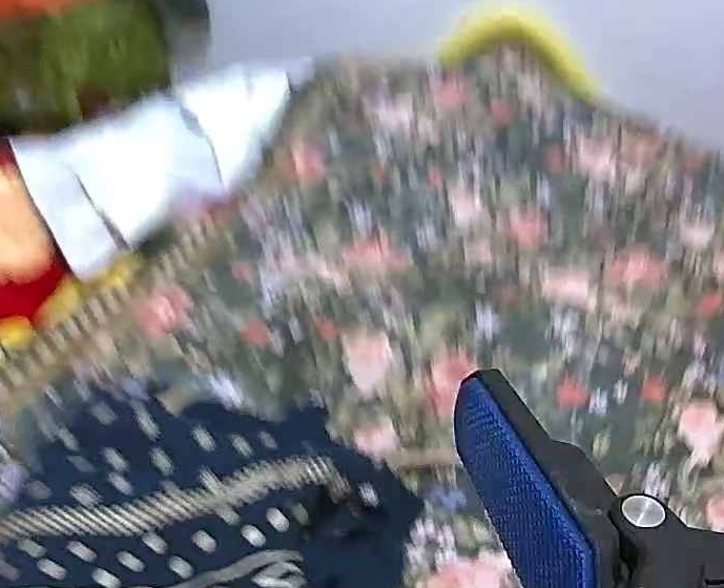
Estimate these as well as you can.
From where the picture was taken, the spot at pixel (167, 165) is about twenty-nine inches away.
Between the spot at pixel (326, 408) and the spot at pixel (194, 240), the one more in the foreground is the spot at pixel (326, 408).
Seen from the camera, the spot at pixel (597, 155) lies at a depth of twenty-nine inches.
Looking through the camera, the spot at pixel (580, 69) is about fifty-six inches away.
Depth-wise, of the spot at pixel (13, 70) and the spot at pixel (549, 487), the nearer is the spot at pixel (549, 487).
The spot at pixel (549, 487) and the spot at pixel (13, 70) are sixty-nine inches apart.
